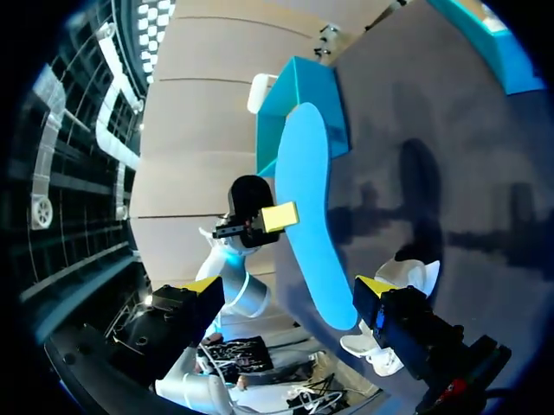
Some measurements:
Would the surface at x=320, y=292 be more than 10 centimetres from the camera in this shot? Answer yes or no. yes
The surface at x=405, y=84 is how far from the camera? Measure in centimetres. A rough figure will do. 24 centimetres
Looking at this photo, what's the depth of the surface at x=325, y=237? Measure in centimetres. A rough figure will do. 16 centimetres
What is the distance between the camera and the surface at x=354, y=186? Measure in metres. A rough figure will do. 0.42 metres
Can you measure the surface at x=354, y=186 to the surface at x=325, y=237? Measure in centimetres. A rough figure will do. 31 centimetres
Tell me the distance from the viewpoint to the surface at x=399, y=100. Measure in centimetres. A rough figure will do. 27 centimetres
